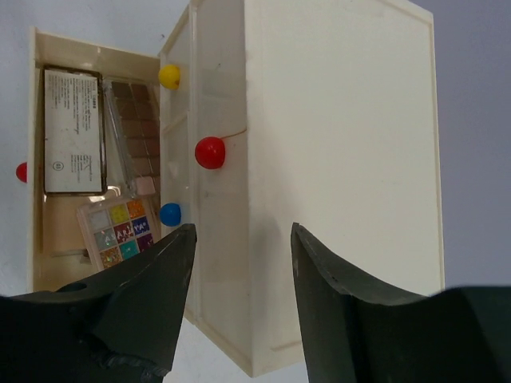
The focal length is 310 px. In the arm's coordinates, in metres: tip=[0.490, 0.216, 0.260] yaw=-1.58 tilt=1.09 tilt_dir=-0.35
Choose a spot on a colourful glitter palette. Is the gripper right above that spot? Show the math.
Colourful glitter palette: at (120, 227)
Where the gripper would land: (238, 230)
Gap right in the image ≈ -0.021 m
Gap up in the image ≈ 0.001 m
Image right, in the arm's axes = (cos(yaw), sin(yaw)) = (cos(-1.58), sin(-1.58)) = (-0.009, -1.000)
Image up, in the arm's axes = (-sin(yaw), cos(yaw)) = (1.000, -0.009)
Move = gap right × image right + gap up × image up = -0.021 × (-0.009, -1.000) + 0.001 × (1.000, -0.009) = (0.001, 0.021) m
Goal = tip + move = (0.490, 0.216) + (0.001, 0.021) = (0.491, 0.237) m
Distance to move = √(0.001² + 0.021²) = 0.021 m
Lined up (within 0.02 m)? 0.021 ≥ 0.02, so no
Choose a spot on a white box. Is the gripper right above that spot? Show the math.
White box: at (327, 83)
Where the gripper would land: (238, 230)
Gap right in the image ≈ 0.051 m
Gap up in the image ≈ 0.084 m
Image right, in the arm's axes = (cos(yaw), sin(yaw)) = (cos(-1.58), sin(-1.58)) = (-0.009, -1.000)
Image up, in the arm's axes = (-sin(yaw), cos(yaw)) = (1.000, -0.009)
Move = gap right × image right + gap up × image up = 0.051 × (-0.009, -1.000) + 0.084 × (1.000, -0.009) = (0.084, -0.052) m
Goal = tip + move = (0.490, 0.216) + (0.084, -0.052) = (0.574, 0.164) m
Distance to move = √(0.084² + (-0.052)²) = 0.099 m
Lined up (within 0.02 m)? 0.099 ≥ 0.02, so no
